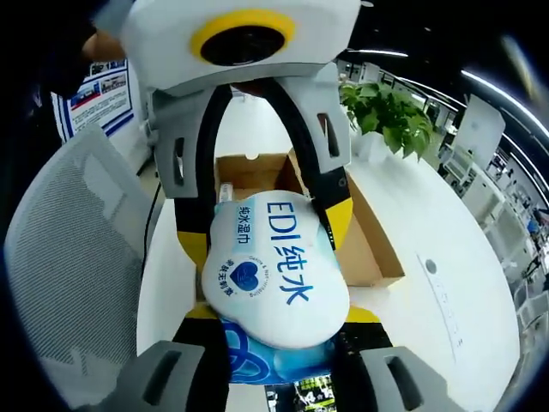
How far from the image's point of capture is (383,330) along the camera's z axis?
0.214ft

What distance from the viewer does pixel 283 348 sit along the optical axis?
0.064 meters

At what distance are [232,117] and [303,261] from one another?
94.6 cm

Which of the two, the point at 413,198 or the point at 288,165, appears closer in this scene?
the point at 288,165

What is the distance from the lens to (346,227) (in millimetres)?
122

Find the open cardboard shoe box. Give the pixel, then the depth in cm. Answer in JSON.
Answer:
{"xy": [378, 248], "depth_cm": 30.5}

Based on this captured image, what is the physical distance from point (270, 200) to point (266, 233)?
0.029 m

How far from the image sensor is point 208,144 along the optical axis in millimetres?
88

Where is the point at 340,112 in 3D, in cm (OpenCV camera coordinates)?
(3.1, -5.8, 8.3)

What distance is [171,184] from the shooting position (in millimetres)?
87

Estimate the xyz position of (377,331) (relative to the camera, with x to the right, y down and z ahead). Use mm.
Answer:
(44, 52, 64)

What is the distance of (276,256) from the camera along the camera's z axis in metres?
0.093

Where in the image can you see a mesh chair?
[76, 257]

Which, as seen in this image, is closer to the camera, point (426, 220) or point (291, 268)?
point (291, 268)

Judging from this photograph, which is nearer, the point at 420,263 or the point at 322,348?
the point at 322,348

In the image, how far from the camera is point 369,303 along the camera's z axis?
259 millimetres

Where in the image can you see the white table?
(447, 300)

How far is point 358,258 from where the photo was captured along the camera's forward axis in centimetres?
30.0

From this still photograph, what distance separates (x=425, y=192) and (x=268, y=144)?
2.020ft
